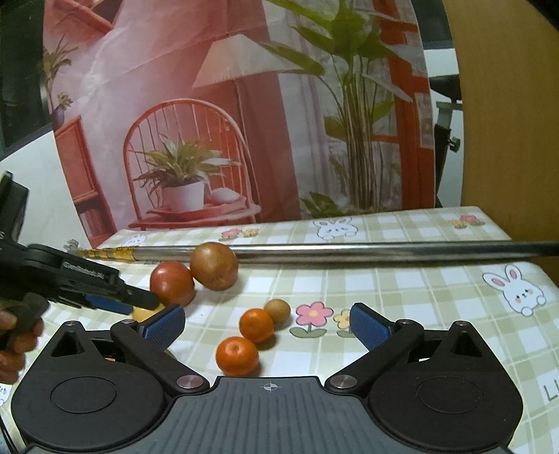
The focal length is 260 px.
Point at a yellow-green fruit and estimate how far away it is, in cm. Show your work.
Location: (278, 309)
Opposite edges: (270, 300), (287, 319)
Span in pixels = √((287 − 270)² + (319 − 300)²) = 25 px
True span ≈ 2.7 cm
Depth = focal length × true span ÷ span in pixels = 260 × 2.7 ÷ 25 = 28.1 cm
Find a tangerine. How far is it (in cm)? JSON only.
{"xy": [236, 353], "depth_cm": 21.2}
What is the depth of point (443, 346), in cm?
6.3
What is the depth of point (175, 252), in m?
0.431
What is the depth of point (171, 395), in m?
0.055
